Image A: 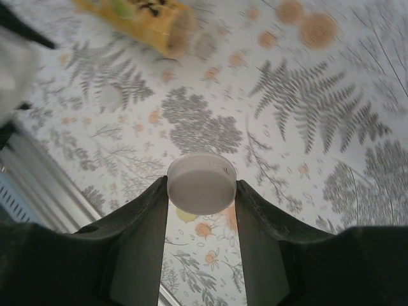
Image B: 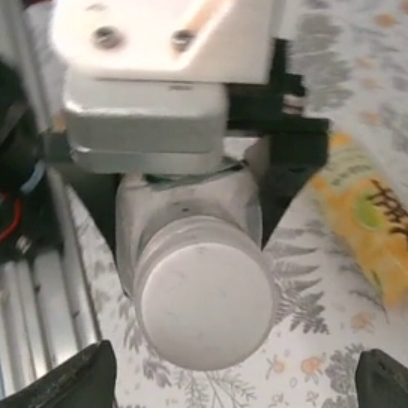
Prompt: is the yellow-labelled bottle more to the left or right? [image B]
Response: Right

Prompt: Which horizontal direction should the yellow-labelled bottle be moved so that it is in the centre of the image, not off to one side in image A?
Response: Right

